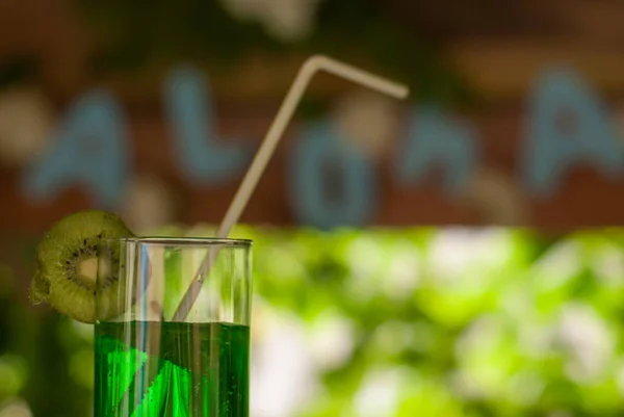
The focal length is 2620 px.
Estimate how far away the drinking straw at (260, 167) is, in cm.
108.0
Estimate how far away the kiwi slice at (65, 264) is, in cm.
107.6
